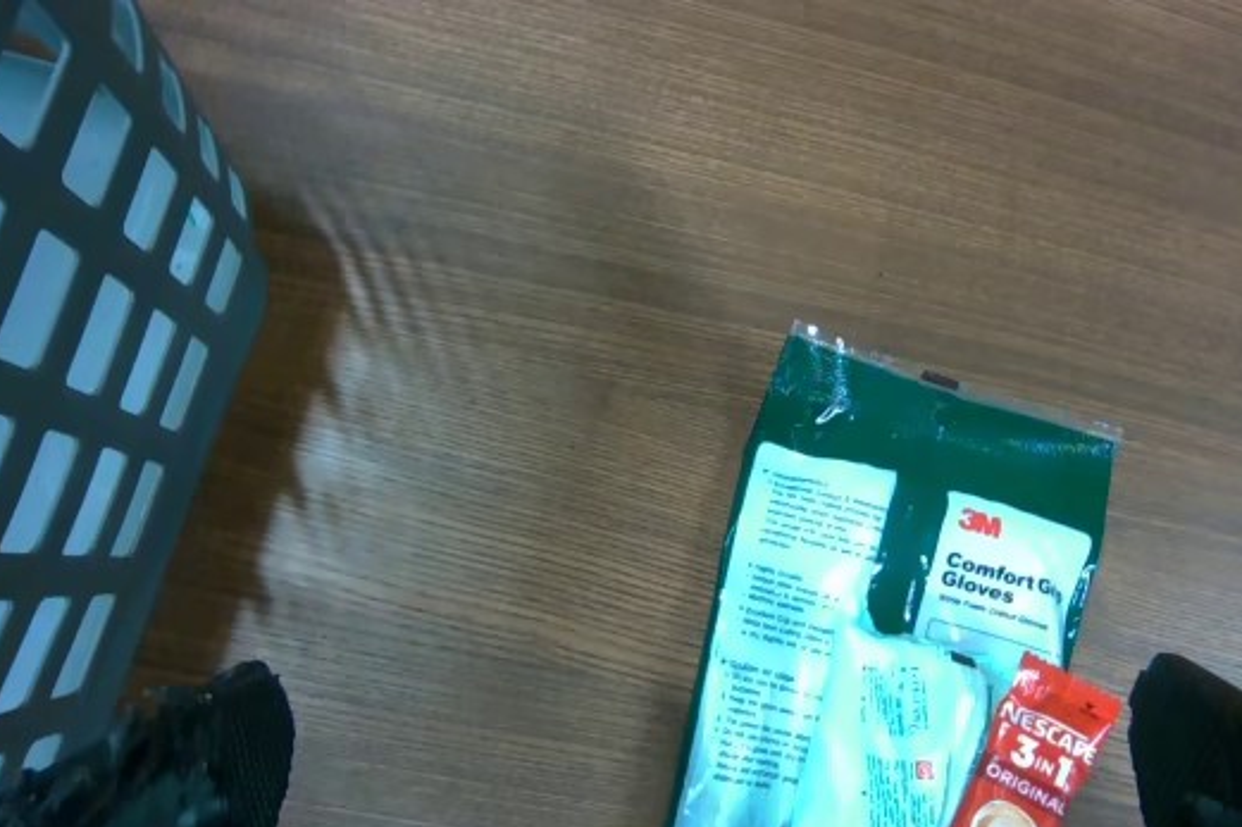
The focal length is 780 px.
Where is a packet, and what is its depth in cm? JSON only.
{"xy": [1057, 716], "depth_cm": 23.3}
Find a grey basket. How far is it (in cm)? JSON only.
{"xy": [115, 272], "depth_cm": 17.6}
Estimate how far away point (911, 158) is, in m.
0.332
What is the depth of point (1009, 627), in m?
0.275
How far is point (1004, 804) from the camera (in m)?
0.226
